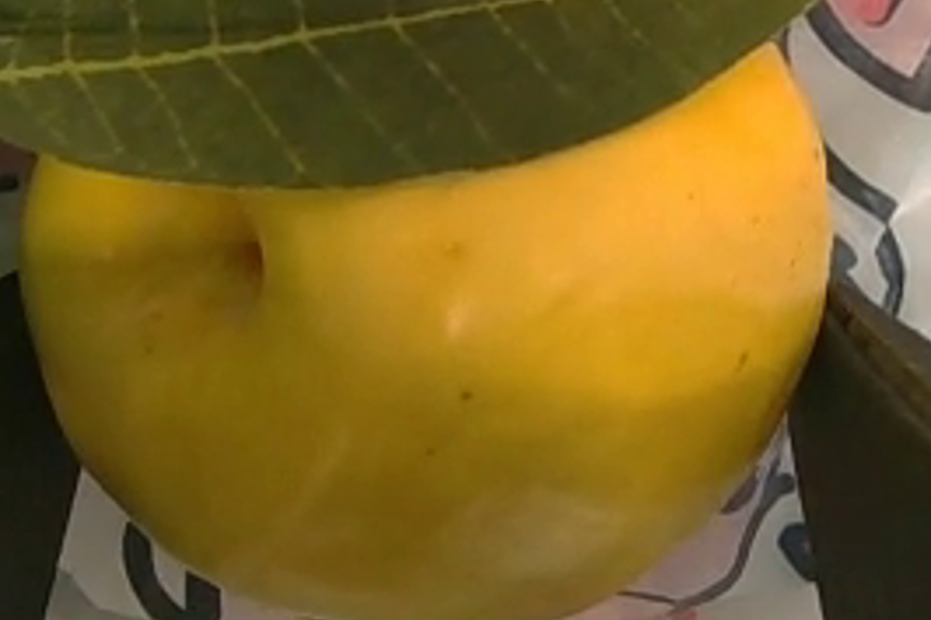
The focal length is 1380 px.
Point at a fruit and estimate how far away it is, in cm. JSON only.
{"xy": [407, 408], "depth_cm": 10.4}
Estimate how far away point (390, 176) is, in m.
0.10
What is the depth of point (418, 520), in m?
0.11
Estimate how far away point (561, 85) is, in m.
0.10
